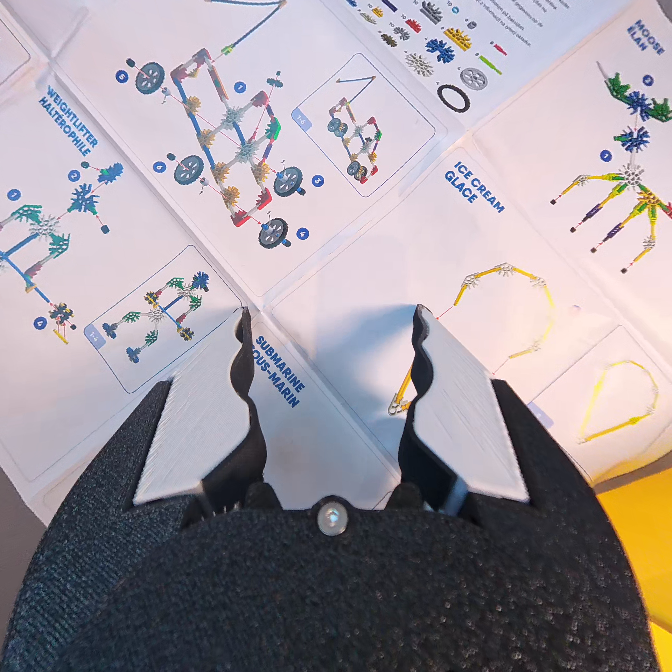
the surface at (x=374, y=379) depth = 14.7 cm
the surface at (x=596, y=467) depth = 14.4 cm
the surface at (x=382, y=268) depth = 15.1 cm
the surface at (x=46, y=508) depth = 14.3 cm
